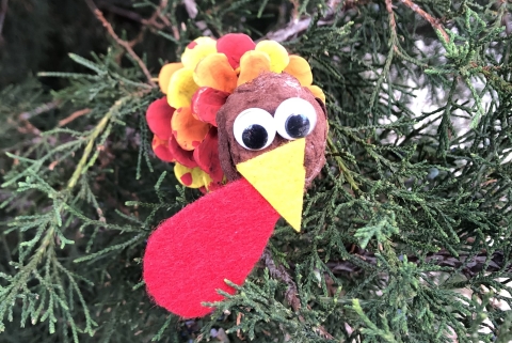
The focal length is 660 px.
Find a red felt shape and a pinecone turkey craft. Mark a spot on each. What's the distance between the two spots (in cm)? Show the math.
Red felt shape: pixel (207, 248), depth: about 18.8 cm
Pinecone turkey craft: pixel (233, 161), depth: about 18.6 cm
Difference across the image: about 2.6 cm
Depth difference = 18.8 - 18.6 = 0.2 cm
Distance = sqrt(difference across the image^2 + depth difference^2) = sqrt(2.6^2 + 0.2^2) = 2.6 cm
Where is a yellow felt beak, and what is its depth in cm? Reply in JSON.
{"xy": [280, 178], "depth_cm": 18.3}
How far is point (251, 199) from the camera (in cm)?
18.6
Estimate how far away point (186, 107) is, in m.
0.206
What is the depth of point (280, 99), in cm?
18.0
